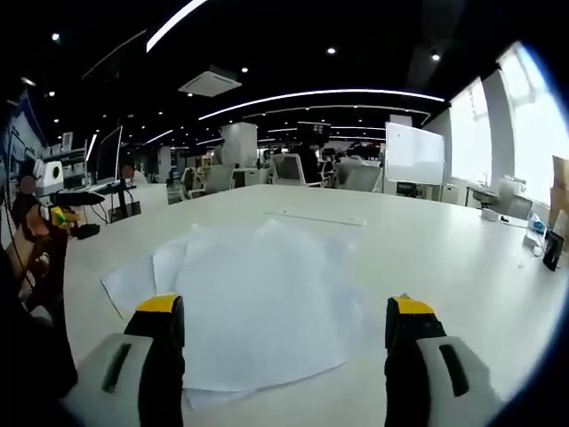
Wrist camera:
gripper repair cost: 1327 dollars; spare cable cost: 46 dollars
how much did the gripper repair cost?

1327 dollars

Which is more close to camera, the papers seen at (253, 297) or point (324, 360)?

point (324, 360)

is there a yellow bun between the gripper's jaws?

no

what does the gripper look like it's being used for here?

handling thin white sheets

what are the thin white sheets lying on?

a big white table

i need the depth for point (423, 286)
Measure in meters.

0.201m

